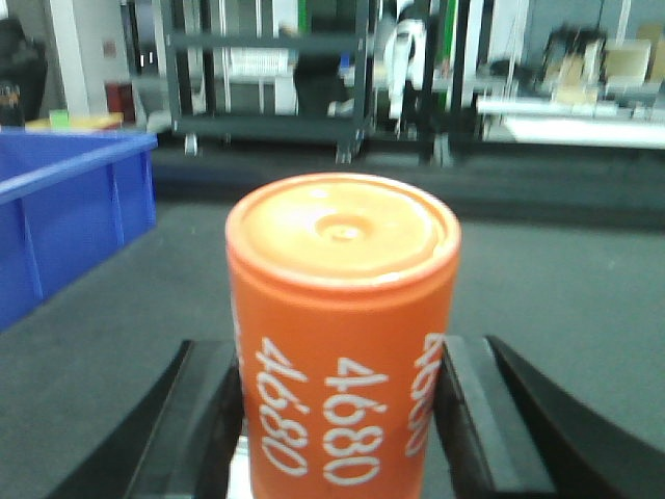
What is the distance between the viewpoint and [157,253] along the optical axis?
85.4cm

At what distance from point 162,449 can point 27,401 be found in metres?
0.528

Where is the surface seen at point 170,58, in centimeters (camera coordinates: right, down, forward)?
(-55.7, -60.1, 179.7)

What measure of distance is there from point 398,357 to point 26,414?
528 mm

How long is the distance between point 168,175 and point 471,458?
1113 millimetres

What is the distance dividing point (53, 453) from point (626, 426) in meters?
0.516

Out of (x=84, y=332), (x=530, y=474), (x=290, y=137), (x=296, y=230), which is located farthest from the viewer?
(x=290, y=137)

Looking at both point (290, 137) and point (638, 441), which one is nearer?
point (638, 441)

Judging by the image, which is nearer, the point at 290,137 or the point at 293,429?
the point at 293,429

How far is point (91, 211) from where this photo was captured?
0.773m

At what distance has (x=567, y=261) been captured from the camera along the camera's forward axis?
826 mm

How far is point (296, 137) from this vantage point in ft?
5.905

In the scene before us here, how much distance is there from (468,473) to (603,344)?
0.609m

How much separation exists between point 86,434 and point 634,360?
57.2cm

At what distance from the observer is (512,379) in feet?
0.312

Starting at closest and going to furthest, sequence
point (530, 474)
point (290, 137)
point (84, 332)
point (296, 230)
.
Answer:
point (530, 474) → point (296, 230) → point (84, 332) → point (290, 137)

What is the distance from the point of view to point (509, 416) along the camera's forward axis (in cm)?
8.8

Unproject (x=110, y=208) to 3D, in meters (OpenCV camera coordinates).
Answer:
(-0.349, -0.037, 0.818)

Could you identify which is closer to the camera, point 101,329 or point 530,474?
point 530,474

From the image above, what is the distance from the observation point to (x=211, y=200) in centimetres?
111.8

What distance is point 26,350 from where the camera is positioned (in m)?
0.591

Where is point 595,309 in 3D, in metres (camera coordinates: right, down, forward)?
(0.349, 0.103, 0.685)

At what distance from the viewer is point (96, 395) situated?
52.0 centimetres
